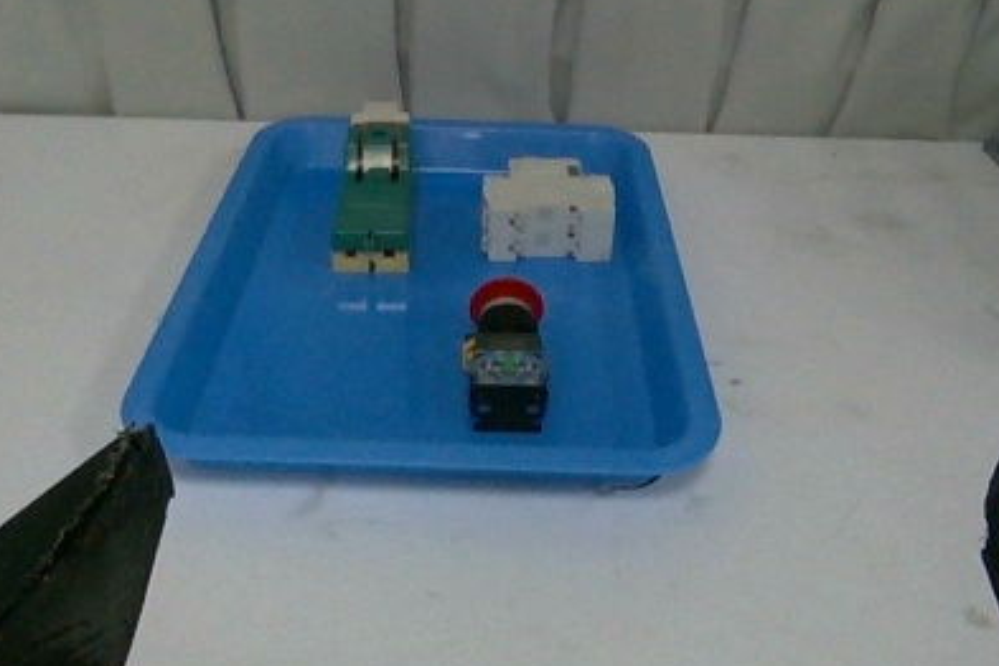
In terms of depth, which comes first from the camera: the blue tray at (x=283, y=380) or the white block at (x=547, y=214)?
blue tray
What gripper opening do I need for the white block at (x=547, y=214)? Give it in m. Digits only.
0.075
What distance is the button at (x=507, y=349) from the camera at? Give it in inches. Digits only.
18.8
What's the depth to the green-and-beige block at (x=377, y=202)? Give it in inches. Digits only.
23.8
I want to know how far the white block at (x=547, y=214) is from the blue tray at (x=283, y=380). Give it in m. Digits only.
0.181
